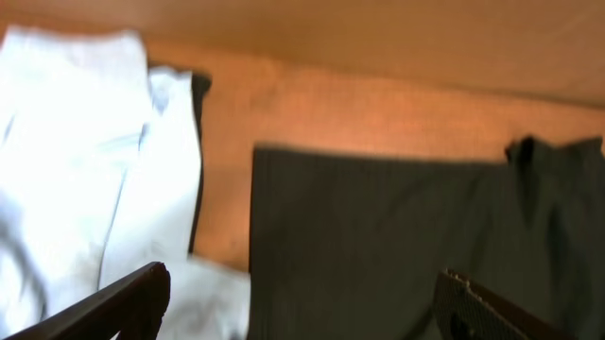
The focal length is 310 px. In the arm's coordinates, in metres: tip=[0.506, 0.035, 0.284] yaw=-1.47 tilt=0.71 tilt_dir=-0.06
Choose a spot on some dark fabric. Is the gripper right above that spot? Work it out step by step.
Dark fabric: pixel (366, 223)
Where the gripper would land: (269, 253)
Error right in the picture ≈ 0.124 m
Error up in the picture ≈ 0.040 m
Picture right, in the arm's axes = (cos(yaw), sin(yaw)) = (cos(-1.47), sin(-1.47)) = (0.101, -0.995)
Picture up, in the arm's axes = (-sin(yaw), cos(yaw)) = (0.995, 0.101)
Move = error right · picture right + error up · picture up = 0.124 · (0.101, -0.995) + 0.040 · (0.995, 0.101) = (0.052, -0.119) m
New position = tip + move = (0.506, 0.035) + (0.052, -0.119) = (0.558, -0.084) m
Distance to move = √(0.052² + (-0.119)²) = 0.130 m
Lined up (within 0.02 m)? 0.130 ≥ 0.02, so no
